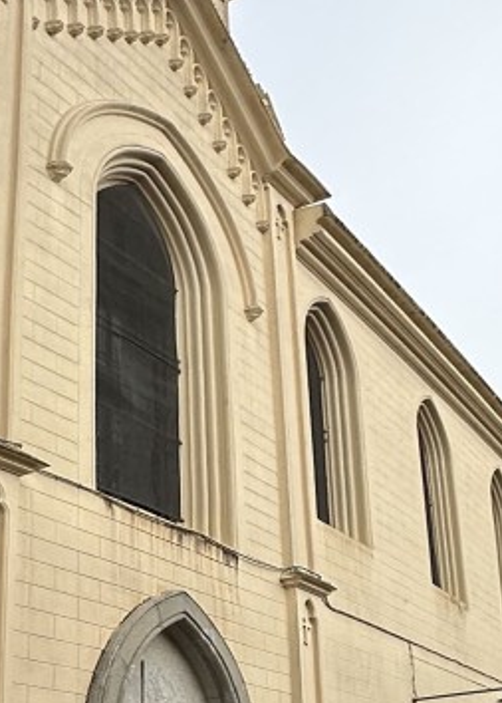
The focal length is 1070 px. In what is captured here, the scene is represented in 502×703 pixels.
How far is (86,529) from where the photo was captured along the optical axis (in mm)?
8525

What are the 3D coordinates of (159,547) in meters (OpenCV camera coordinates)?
(-0.80, 1.74, 9.41)

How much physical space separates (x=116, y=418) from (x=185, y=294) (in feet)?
7.75

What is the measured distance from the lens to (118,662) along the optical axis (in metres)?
8.35

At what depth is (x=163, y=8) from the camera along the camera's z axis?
12.2 metres

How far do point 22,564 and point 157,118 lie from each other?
5.57 metres

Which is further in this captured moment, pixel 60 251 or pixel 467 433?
pixel 467 433

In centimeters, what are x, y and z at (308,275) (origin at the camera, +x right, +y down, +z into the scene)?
(74, -98, 1449)

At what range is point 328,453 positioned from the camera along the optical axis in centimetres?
1449

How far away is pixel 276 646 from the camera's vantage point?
1086 cm

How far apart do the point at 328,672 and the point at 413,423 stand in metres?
6.08

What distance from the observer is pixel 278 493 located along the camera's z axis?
11.8m

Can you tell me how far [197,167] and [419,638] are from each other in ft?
23.4

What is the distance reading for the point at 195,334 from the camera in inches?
457

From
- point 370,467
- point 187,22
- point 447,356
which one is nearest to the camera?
point 187,22

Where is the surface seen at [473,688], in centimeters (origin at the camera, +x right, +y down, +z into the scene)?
(342, 516, 1640)

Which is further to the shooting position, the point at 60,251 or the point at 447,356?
the point at 447,356

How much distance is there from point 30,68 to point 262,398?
4.37 meters

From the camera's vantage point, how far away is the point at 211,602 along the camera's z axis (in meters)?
9.96

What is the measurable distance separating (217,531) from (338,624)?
8.54 ft

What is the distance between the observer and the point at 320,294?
14747mm

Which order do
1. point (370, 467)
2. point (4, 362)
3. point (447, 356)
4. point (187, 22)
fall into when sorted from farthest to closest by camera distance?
point (447, 356)
point (370, 467)
point (187, 22)
point (4, 362)
